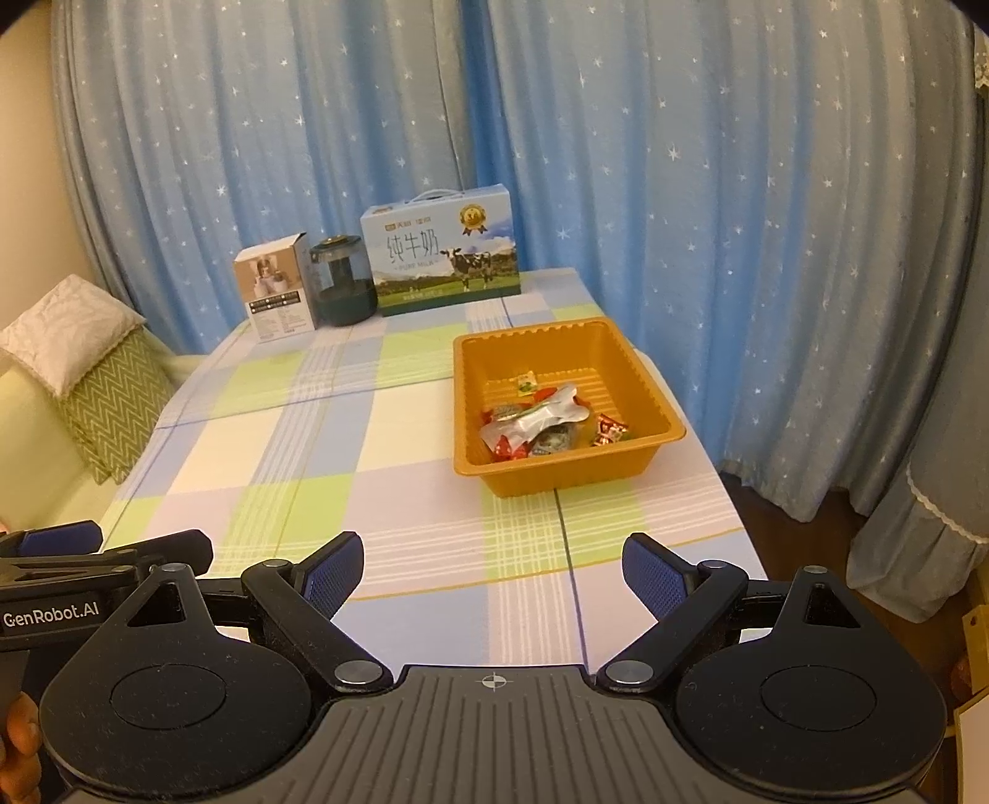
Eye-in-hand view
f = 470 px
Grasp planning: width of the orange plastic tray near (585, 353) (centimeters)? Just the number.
21

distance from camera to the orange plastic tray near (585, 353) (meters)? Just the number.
0.62

